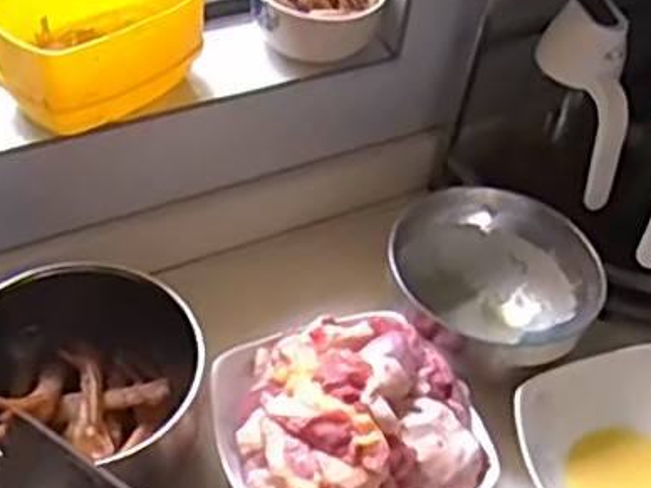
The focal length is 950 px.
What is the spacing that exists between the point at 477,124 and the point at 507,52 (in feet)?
0.215

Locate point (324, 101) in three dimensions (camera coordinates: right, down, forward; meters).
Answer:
(-0.001, -0.117, 0.782)

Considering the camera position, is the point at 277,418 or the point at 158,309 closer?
the point at 277,418

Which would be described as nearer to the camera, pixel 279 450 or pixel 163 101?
pixel 279 450

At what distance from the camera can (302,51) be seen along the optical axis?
2.433 feet

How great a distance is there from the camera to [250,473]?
59.0 cm

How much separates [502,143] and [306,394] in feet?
1.052

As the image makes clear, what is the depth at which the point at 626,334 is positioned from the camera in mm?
767

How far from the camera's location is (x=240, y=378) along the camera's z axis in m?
0.648

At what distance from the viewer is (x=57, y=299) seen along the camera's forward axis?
66.3 cm

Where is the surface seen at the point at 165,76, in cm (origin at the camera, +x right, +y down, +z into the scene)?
(-11.3, -11.8, 66.8)

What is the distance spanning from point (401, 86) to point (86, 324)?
12.37 inches

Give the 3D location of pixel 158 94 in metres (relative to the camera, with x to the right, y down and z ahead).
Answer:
(-0.118, -0.106, 0.670)

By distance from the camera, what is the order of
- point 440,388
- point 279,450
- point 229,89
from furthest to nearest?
point 229,89 → point 440,388 → point 279,450

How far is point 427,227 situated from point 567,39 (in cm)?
17.9

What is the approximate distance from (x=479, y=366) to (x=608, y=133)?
208mm

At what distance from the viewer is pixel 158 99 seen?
0.682 meters

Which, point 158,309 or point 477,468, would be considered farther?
point 158,309

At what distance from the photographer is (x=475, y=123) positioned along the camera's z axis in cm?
81.4

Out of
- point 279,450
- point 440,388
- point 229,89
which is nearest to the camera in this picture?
point 279,450

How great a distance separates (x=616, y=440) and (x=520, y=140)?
254 mm

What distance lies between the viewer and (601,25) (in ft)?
2.305

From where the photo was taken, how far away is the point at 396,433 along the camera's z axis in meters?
0.589
